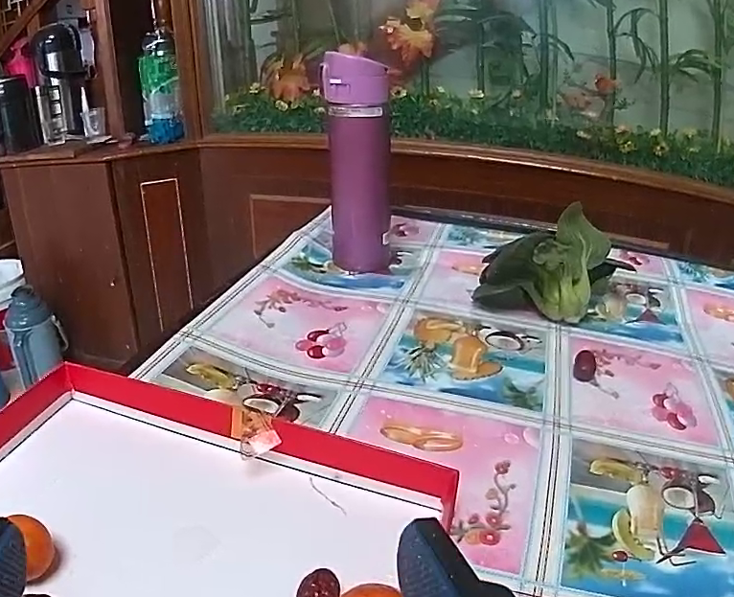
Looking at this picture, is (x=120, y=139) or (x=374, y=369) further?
(x=120, y=139)

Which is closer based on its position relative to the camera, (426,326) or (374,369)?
(374,369)

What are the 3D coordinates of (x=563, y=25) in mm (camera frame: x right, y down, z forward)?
(508, -651, 1266)

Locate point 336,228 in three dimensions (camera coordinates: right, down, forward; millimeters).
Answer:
(-30, -73, 617)

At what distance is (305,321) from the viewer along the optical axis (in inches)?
20.06

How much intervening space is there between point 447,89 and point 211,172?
2.146 ft

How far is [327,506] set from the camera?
30.3 cm

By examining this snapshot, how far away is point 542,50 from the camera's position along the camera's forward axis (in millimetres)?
1304

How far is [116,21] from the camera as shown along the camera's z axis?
54.74 inches

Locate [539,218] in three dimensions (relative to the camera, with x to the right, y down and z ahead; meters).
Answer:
(0.415, -0.194, 1.362)

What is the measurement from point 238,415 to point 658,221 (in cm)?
127.0

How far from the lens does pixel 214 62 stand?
1460 millimetres

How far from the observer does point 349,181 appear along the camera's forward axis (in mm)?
586

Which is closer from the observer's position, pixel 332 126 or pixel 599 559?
pixel 599 559

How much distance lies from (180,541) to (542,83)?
1366 mm

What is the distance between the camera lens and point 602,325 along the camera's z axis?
1.748 ft

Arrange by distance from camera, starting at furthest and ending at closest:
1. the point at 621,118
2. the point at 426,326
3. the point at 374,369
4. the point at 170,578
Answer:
the point at 621,118
the point at 426,326
the point at 374,369
the point at 170,578

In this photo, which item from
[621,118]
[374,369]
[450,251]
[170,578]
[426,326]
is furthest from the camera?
[621,118]

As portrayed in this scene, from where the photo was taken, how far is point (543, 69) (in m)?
1.327

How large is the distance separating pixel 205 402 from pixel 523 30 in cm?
128.9

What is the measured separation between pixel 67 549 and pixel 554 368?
37.2cm

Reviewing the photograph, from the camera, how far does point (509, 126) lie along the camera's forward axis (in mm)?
1390

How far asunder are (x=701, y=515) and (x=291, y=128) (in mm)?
1341
